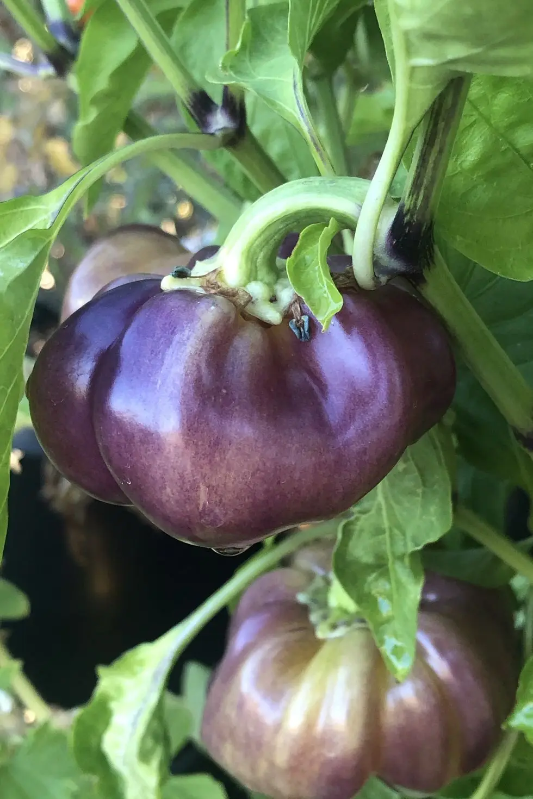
To fit around the green leaf at pixel (396, 547), the fingers should spread twenty-three millimetres.
Depth comparison of the green leaf at pixel (396, 547) and the ripening purple pepper at pixel (235, 407): the farther is the green leaf.
At its longest, the ripening purple pepper at pixel (235, 407) measures roughly seventy-two millimetres.
